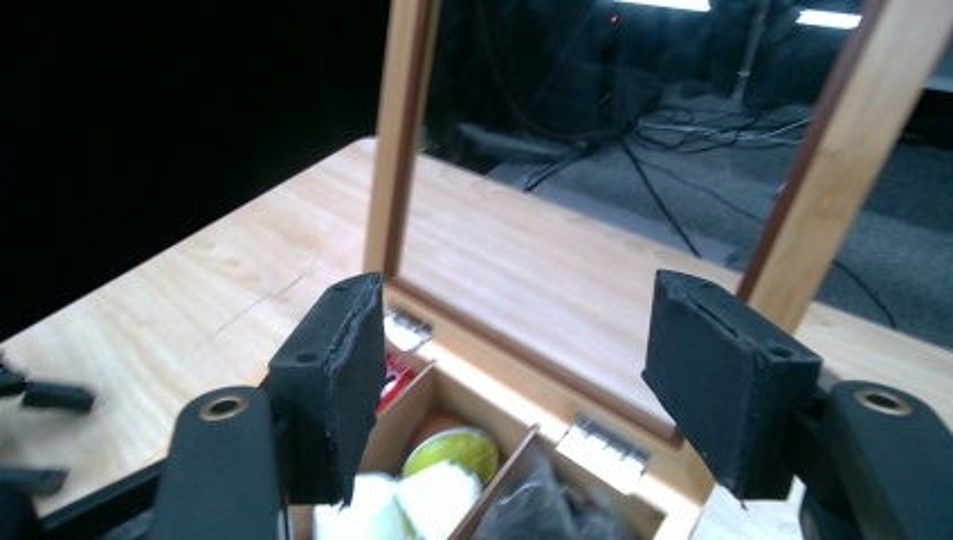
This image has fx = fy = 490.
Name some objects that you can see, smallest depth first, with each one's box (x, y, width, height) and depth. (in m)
1. green round object: [402, 428, 97, 58], 0.266 m
2. wooden box: [364, 0, 589, 538], 0.273 m
3. red packet: [378, 351, 36, 63], 0.297 m

